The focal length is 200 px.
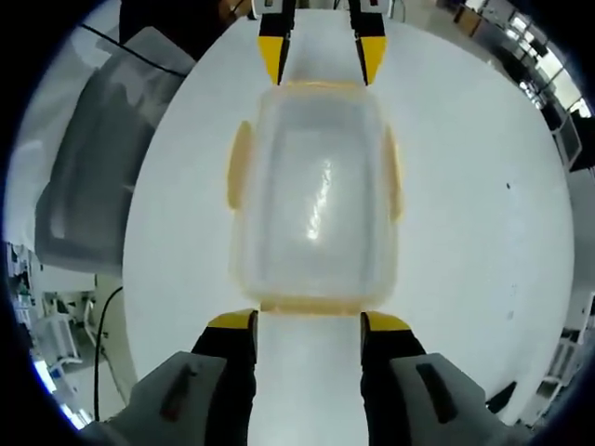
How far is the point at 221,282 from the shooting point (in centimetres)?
18.6

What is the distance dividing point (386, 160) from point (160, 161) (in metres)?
0.297

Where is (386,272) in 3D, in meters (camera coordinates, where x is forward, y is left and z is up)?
(0.180, -0.079, -0.046)

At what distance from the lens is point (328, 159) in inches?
7.83

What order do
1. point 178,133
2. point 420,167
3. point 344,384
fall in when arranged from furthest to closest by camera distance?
point 178,133 → point 420,167 → point 344,384

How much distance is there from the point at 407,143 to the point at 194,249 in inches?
10.79

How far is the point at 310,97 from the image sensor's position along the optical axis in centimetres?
21.3

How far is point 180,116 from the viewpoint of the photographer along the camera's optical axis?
0.735 ft

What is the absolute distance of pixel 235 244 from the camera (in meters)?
0.190

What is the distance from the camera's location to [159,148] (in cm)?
21.7

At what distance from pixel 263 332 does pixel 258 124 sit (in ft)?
0.768

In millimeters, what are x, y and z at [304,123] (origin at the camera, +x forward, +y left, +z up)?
(207, 2, 120)

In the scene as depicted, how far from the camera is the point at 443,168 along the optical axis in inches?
7.57

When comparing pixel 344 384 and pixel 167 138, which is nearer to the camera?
pixel 344 384

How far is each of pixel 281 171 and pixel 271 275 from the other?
0.106 m

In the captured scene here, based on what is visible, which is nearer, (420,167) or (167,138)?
(420,167)

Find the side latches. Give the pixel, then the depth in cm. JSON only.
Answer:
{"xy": [240, 178], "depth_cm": 20.0}

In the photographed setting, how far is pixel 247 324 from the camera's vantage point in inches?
3.08
